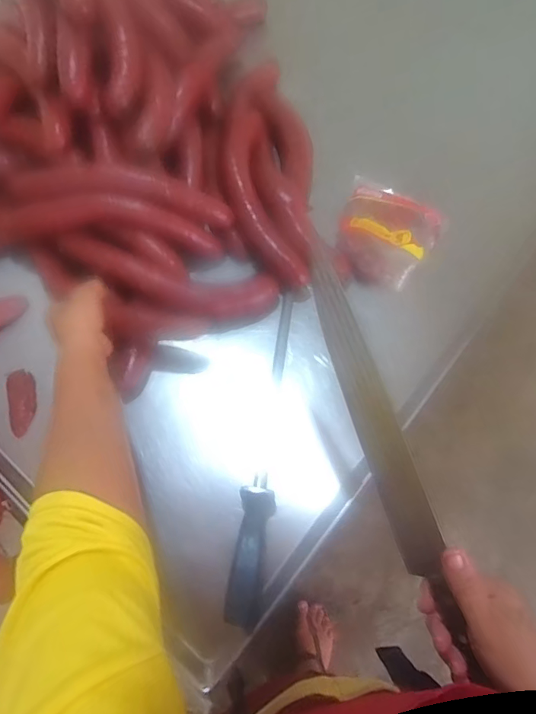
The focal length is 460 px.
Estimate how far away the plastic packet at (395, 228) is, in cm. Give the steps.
Opposite edges: (343, 211), (430, 251)
Real size ≈ 12.6 cm
Apparent size = √((430 − 343)² + (251 − 211)²) = 96 px
Distance = focal length × real size ÷ apparent size = 460 × 12.6 ÷ 96 = 60.4 cm
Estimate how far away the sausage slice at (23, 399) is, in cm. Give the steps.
Opposite edges: (17, 370), (24, 436)
Real size ≈ 7.8 cm
Apparent size = √((24 − 17)² + (436 − 370)²) = 66 px
Distance = focal length × real size ÷ apparent size = 460 × 7.8 ÷ 66 = 54.4 cm
